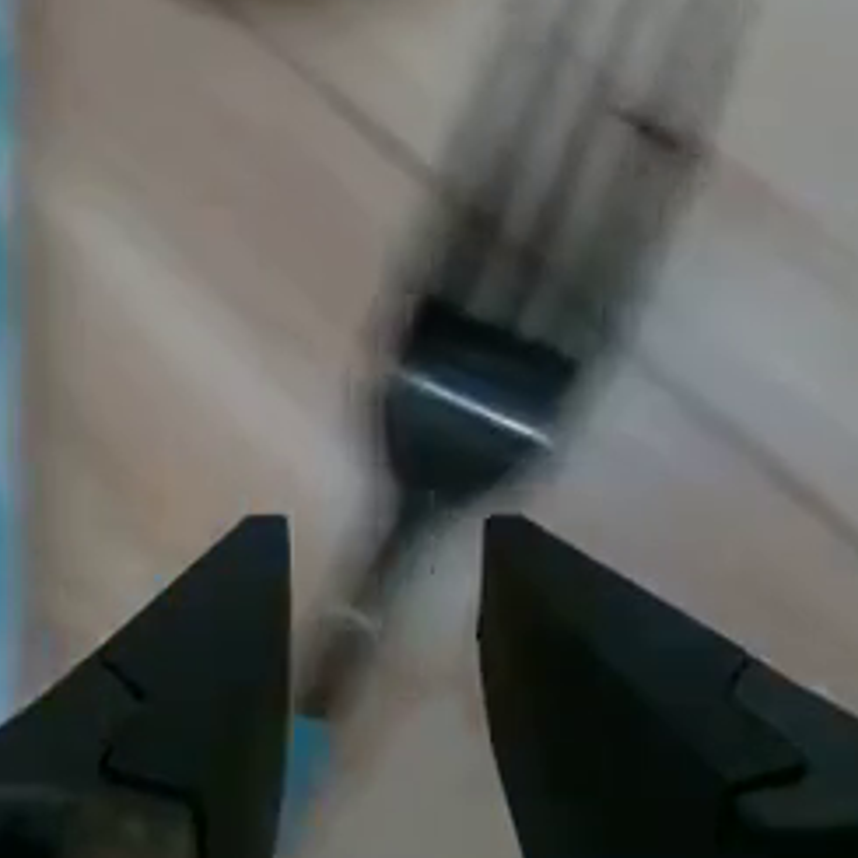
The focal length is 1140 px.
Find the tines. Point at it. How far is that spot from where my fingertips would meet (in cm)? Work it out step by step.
Where the fingertips would meet: at (394, 558), depth ≈ 10.9 cm
Tines: at (600, 68), depth ≈ 14.9 cm
Ahead = object depth - fingertip depth = 14.9 - 10.9 = 4.0 cm
Right of the fingertips ≈ 3.1 cm
Down from the fingertips ≈ -5.8 cm
Straight-line distance = √(ahead² + right² + down²) = √(4.0² + 3.1² + (-5.8)²) = 7.7 cm
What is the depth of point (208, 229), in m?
0.15
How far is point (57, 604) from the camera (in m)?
0.14
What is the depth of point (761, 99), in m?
0.14
